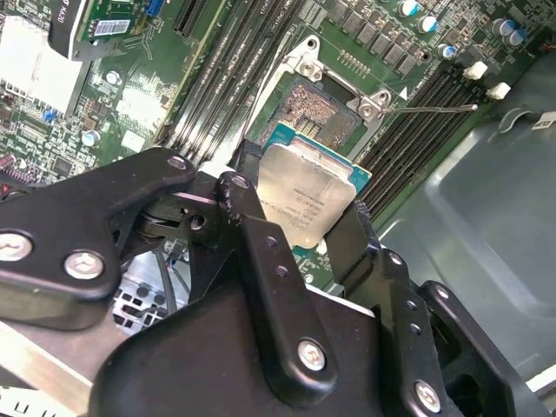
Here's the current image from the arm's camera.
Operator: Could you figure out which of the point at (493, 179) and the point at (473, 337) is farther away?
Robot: The point at (493, 179).
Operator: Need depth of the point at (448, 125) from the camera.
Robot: 22.5 centimeters.
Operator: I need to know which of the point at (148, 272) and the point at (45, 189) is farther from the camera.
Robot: The point at (148, 272).
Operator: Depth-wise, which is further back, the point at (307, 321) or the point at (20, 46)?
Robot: The point at (20, 46).
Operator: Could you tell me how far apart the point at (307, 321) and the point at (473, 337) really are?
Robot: 6.1 centimeters.
